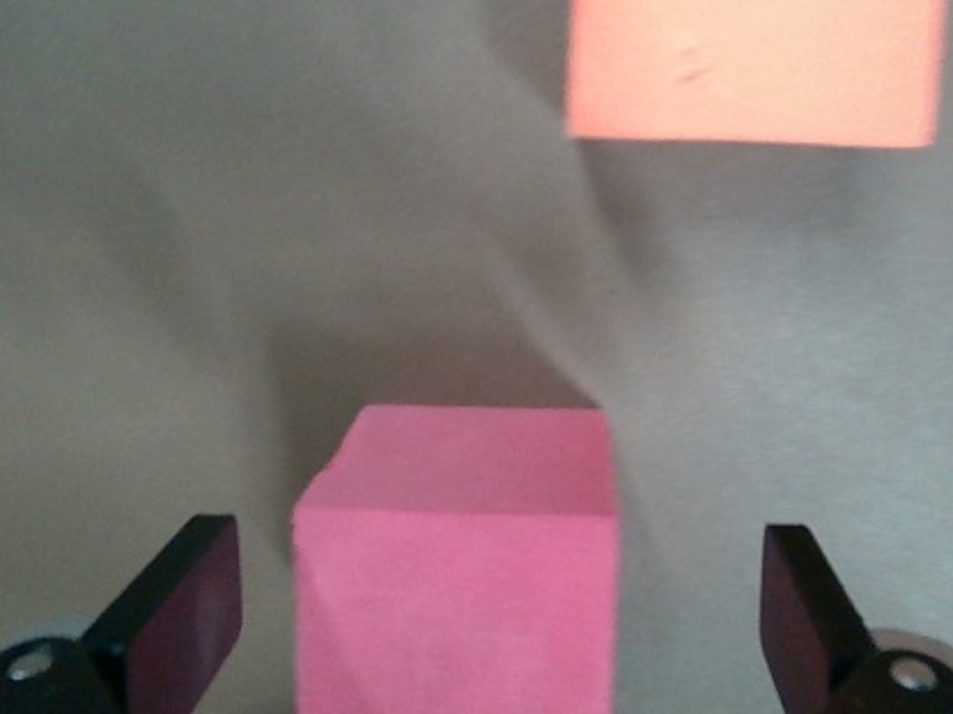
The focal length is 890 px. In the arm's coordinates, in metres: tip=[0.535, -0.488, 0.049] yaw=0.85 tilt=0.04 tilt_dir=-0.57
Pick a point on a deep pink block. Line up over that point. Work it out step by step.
Deep pink block: at (455, 531)
Spot straight below the gripper: (502, 568)
Offset right in the image ≈ -0.008 m
Offset up in the image ≈ 0.013 m
Image right, in the arm's axes = (cos(yaw), sin(yaw)) = (cos(0.85), sin(0.85)) = (0.660, 0.751)
Image up, in the arm's axes = (-sin(yaw), cos(yaw)) = (-0.751, 0.660)
Move = offset right × image right + offset up × image up = -0.008 × (0.660, 0.751) + 0.013 × (-0.751, 0.660) = (-0.015, 0.003) m
New position = tip + move = (0.535, -0.488) + (-0.015, 0.003) = (0.520, -0.485) m
Distance to move = √((-0.015)² + 0.003²) = 0.015 m
Lined up before moving (within 0.02 m)? 0.015 < 0.02, so yes
